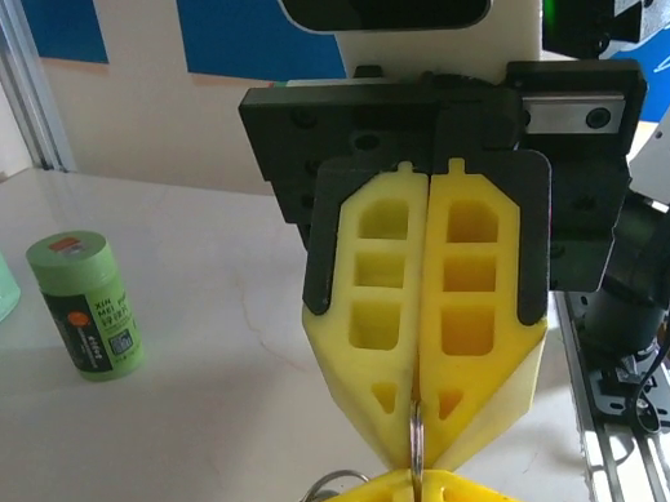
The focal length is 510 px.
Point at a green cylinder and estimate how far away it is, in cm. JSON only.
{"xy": [72, 265], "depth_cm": 33.6}
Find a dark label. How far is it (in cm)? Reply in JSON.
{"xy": [72, 316], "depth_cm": 35.5}
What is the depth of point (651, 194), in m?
0.372
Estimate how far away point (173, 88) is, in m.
0.696
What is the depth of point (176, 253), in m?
0.549
